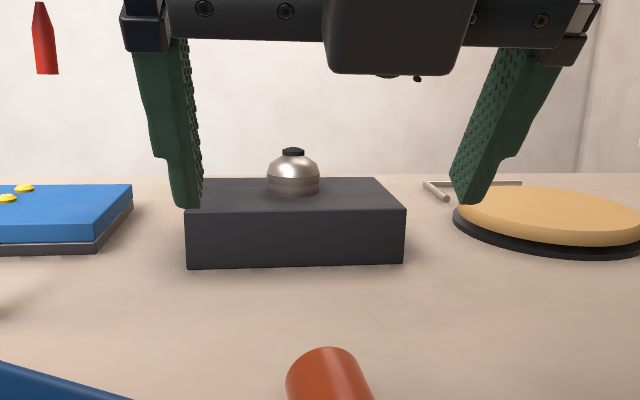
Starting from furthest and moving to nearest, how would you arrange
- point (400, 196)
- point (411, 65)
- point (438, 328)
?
1. point (400, 196)
2. point (438, 328)
3. point (411, 65)

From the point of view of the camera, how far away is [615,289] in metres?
0.386

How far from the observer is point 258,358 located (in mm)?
285

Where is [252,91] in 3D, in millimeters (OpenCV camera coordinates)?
(-438, -704, 3244)

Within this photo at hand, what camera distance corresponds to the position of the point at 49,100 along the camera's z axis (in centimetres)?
310.6

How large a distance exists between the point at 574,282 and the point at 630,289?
0.040m

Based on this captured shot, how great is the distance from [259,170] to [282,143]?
24.1cm

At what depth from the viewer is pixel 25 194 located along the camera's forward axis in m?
0.502

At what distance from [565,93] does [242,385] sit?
379.4 centimetres

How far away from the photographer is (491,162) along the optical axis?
0.200 m

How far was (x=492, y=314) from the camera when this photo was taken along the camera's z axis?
1.123 feet

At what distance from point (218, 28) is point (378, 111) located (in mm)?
3322

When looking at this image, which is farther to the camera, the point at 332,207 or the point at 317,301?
the point at 332,207

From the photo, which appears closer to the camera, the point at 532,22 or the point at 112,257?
the point at 532,22

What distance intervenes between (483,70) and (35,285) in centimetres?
343.3

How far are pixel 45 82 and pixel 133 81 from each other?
0.522 meters

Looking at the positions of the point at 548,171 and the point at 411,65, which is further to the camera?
the point at 548,171

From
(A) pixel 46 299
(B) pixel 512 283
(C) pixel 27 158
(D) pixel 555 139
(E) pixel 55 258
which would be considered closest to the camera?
(A) pixel 46 299

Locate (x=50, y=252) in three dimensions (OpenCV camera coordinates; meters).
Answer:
(-0.229, 0.045, 0.424)

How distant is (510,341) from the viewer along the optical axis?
0.309m

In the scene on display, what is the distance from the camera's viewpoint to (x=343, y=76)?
329.0 centimetres

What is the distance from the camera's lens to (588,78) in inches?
137.94

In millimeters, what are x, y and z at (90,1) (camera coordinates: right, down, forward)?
(-1372, -1187, 2990)
